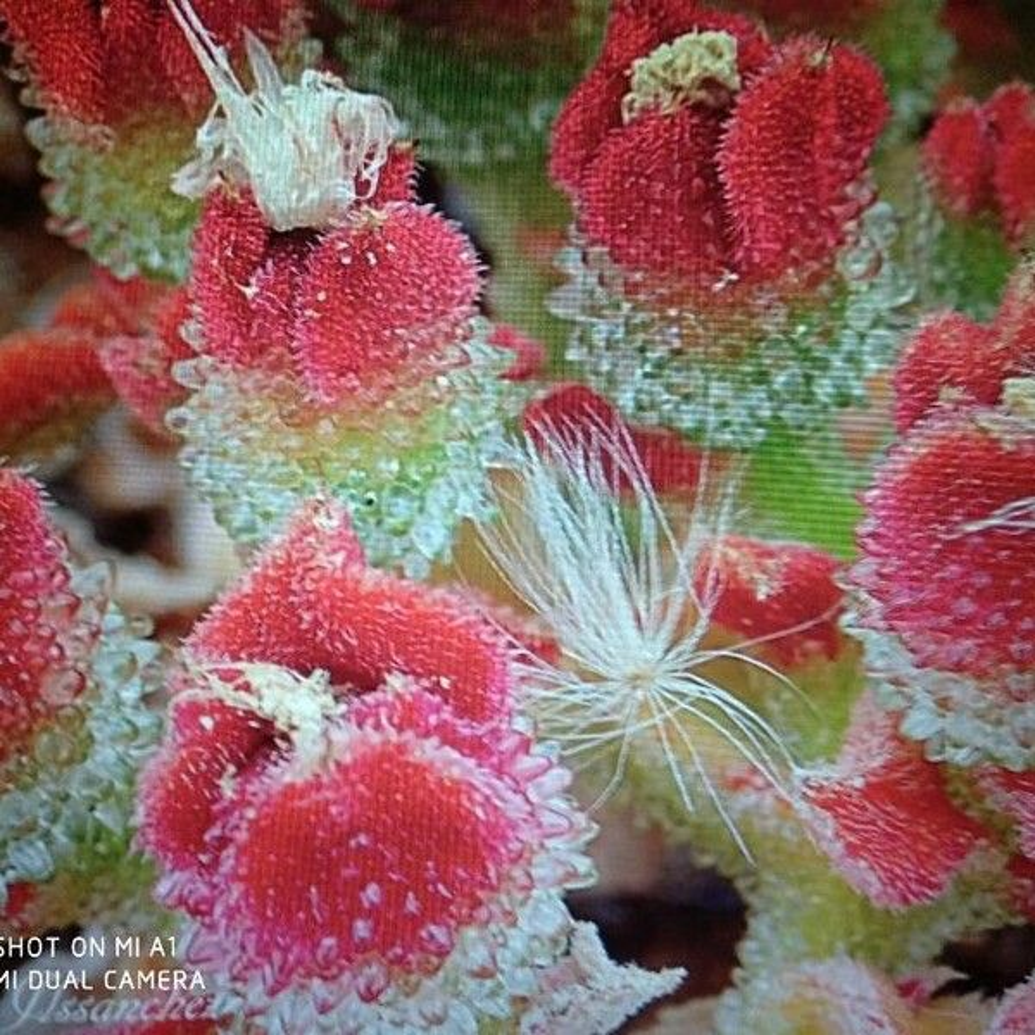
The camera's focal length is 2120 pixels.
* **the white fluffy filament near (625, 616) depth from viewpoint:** 8 cm
